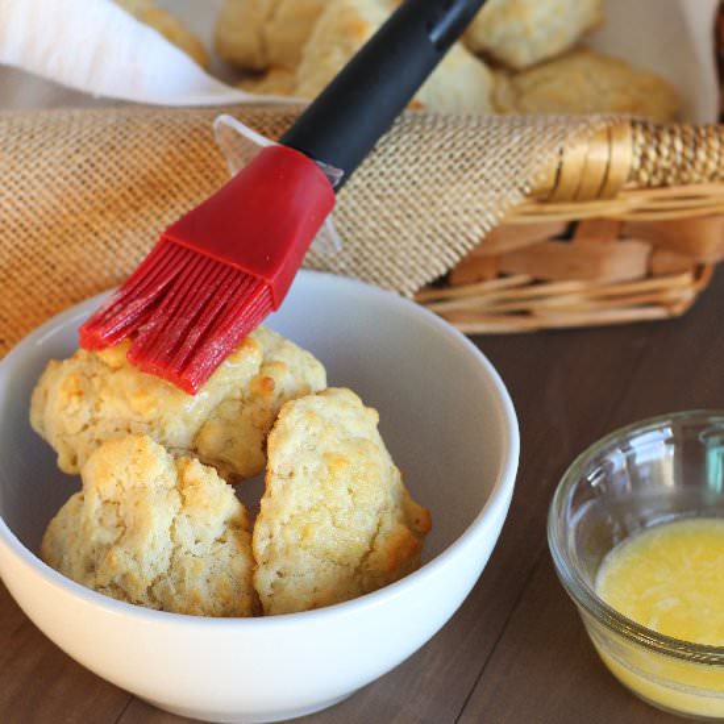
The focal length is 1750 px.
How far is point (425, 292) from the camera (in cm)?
59.6
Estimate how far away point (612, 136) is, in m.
0.55
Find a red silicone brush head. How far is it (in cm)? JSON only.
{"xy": [217, 270], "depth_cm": 47.3}
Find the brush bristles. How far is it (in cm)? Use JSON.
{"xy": [181, 315], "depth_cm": 46.2}
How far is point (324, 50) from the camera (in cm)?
58.7
